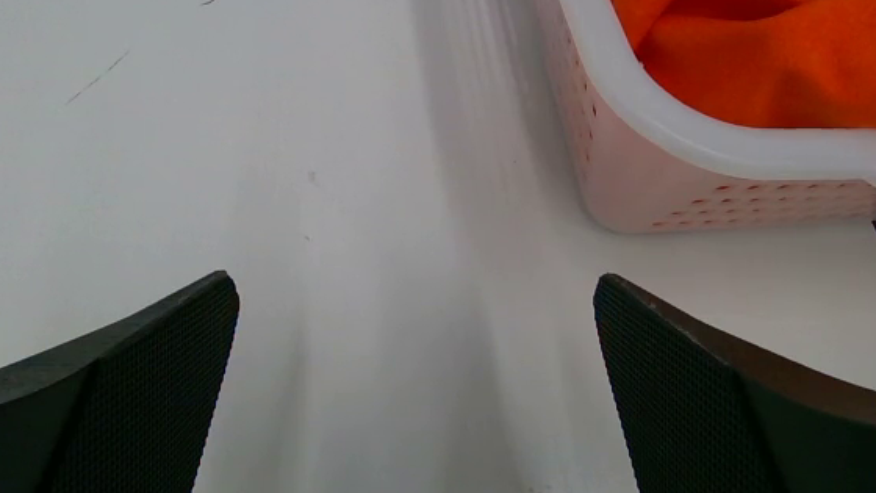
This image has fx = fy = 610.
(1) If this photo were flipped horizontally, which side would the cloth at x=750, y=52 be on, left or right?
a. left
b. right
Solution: a
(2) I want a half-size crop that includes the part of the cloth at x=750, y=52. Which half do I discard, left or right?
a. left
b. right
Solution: a
